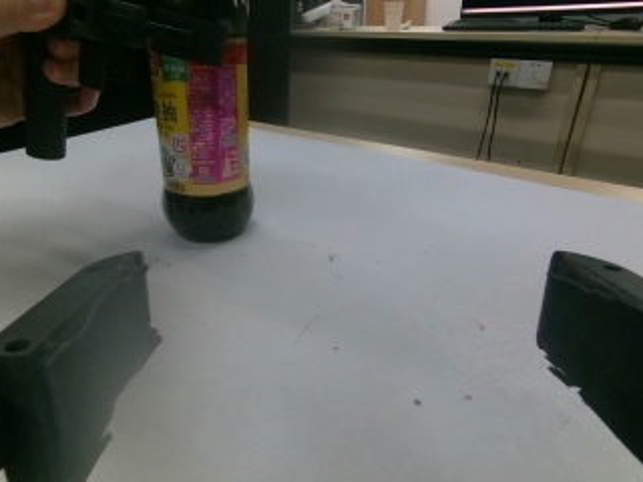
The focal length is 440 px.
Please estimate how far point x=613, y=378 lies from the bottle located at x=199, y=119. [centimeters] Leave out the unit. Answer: 25.0
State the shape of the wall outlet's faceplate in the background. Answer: Rectangular
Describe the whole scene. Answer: A dark bottle with a yellow and pink label stands on a white tabletop, with a hand and a black device beside and in front of its upper part. Two dark gripper fingers reach in from the left and right edges. Behind the table are a beige panel with a power outlet and a higher desk holding a keyboard, a screen and a cup.
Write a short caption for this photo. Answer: Gripper view of a labelled bottle on a white table
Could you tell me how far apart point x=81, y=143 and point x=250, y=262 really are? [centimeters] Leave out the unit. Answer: 40.2
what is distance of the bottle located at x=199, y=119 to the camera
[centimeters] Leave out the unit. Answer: 26.9
